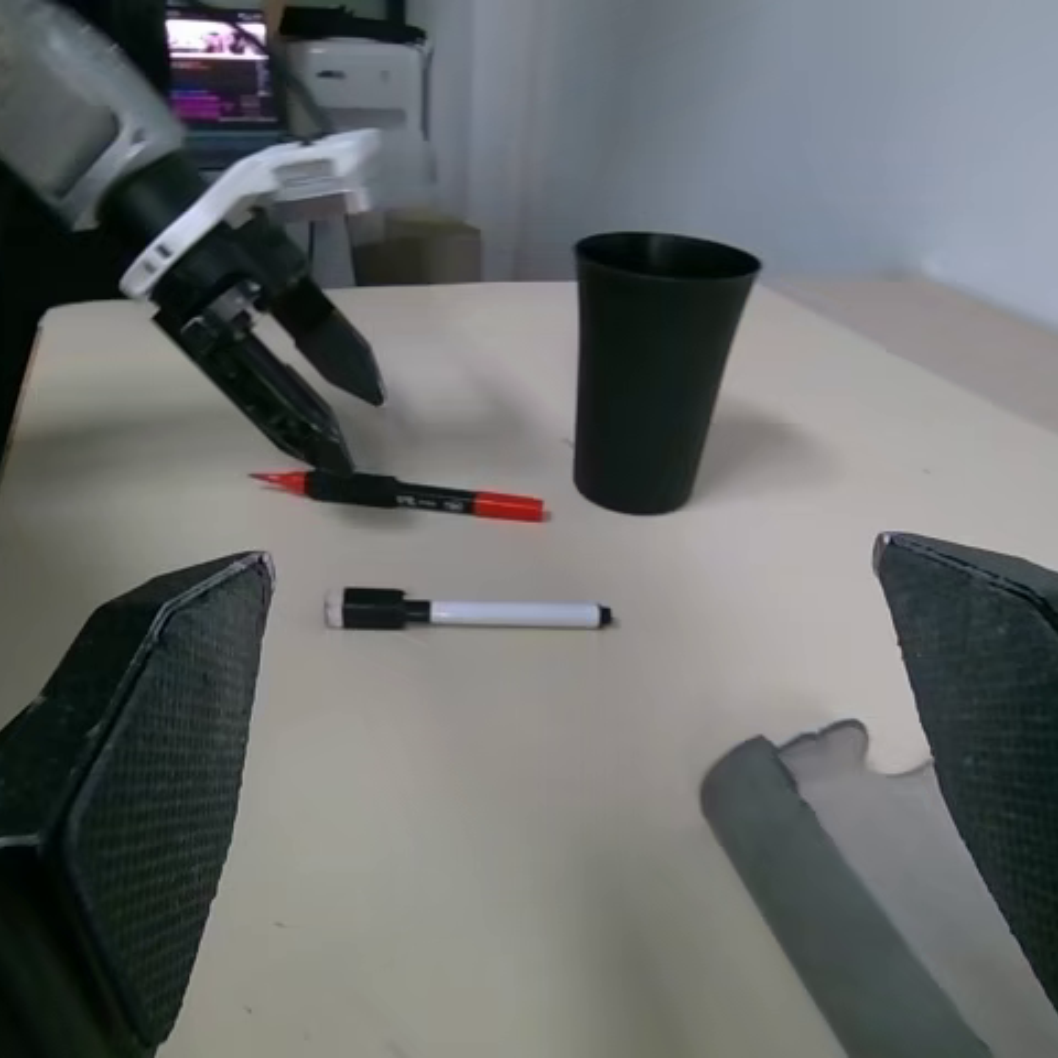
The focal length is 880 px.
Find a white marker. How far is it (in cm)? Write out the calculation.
Pixel: (358, 607)
Endpoints: (325, 609), (609, 609)
Span in pixels = 609 − 325 = 284 px
Physical span ≈ 11.0 cm
Depth = focal length × physical span ÷ span in pixels = 880 × 11.0 ÷ 284 = 34.1 cm
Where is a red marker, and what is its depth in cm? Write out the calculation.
Pixel: (362, 490)
Endpoints: (256, 479), (543, 508)
Span in pixels = √((543 − 256)² + (508 − 479)²) = 288 px
Physical span ≈ 14.1 cm
Depth = focal length × physical span ÷ span in pixels = 880 × 14.1 ÷ 288 = 43.1 cm
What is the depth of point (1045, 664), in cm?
7.2
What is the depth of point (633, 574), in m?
0.37
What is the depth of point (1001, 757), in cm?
7.7
